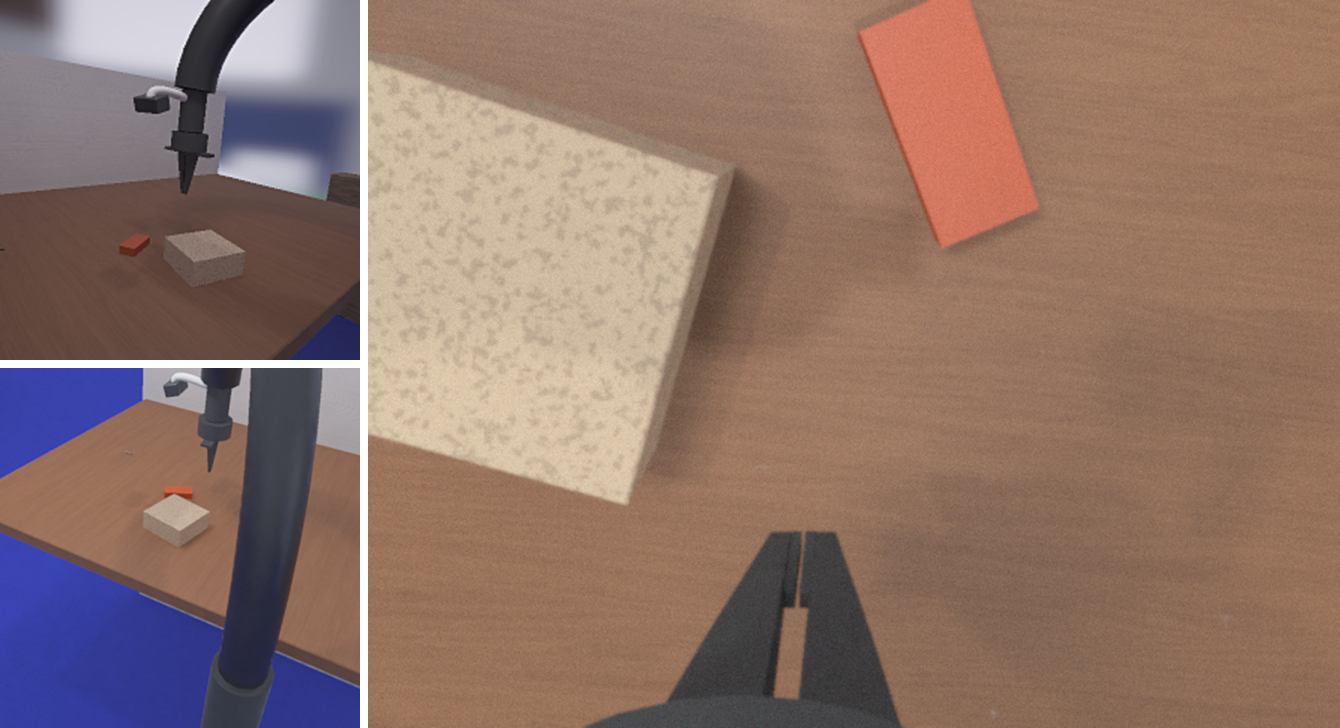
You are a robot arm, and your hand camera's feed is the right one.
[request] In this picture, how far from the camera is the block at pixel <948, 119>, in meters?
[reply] Approximately 0.218 m.
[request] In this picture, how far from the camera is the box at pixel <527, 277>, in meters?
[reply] Approximately 0.202 m.
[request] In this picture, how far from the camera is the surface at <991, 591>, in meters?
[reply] Approximately 0.283 m.
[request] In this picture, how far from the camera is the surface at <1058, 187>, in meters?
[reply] Approximately 0.240 m.
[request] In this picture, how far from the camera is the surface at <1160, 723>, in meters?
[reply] Approximately 0.304 m.
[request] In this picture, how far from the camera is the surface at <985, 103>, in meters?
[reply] Approximately 0.218 m.
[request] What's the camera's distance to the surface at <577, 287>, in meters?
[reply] Approximately 0.204 m.
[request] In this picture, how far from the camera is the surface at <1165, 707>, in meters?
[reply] Approximately 0.301 m.
